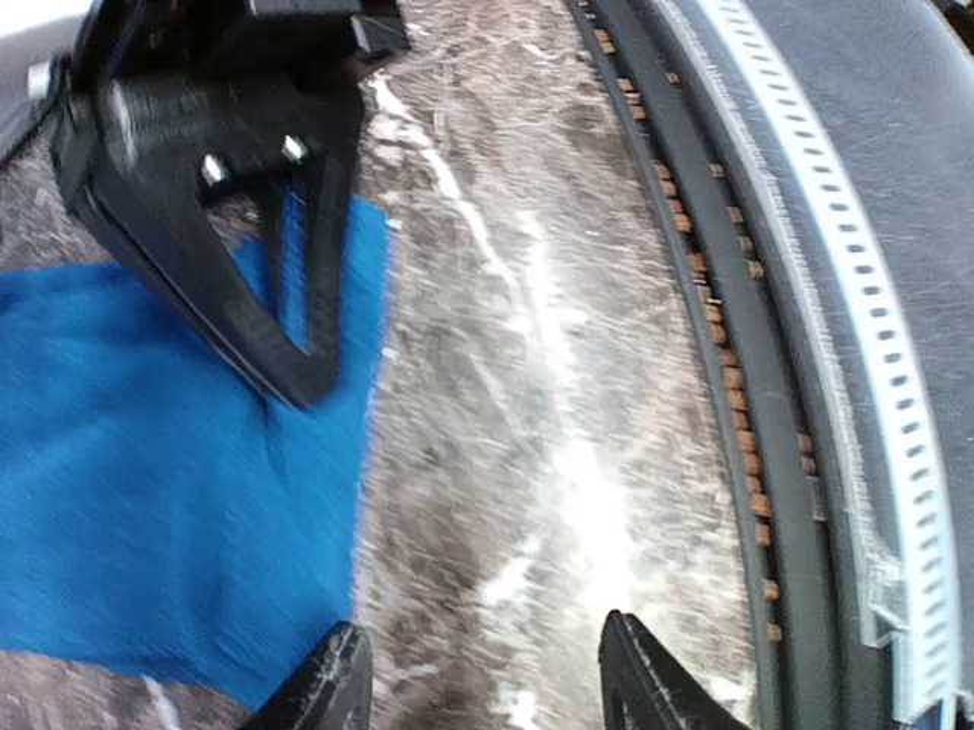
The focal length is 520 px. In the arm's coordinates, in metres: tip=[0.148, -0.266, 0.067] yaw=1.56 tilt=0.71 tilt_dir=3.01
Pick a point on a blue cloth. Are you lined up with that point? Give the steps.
Blue cloth: at (177, 508)
Going straight down, the gripper lands at: (464, 599)
Offset right in the picture ≈ -0.087 m
Offset up in the picture ≈ 0.024 m
Picture right, in the arm's axes = (cos(yaw), sin(yaw)) = (cos(1.56), sin(1.56)) = (0.011, 1.000)
Picture up, in the arm's axes = (-sin(yaw), cos(yaw)) = (-1.000, 0.011)
Move = offset right × picture right + offset up × picture up = -0.087 × (0.011, 1.000) + 0.024 × (-1.000, 0.011) = (-0.025, -0.087) m
Goal = tip + move = (0.148, -0.266) + (-0.025, -0.087) = (0.123, -0.353) m
Length of the move = √((-0.025)² + (-0.087)²) = 0.091 m
Lined up (within 0.02 m)? 0.091 ≥ 0.02, so no
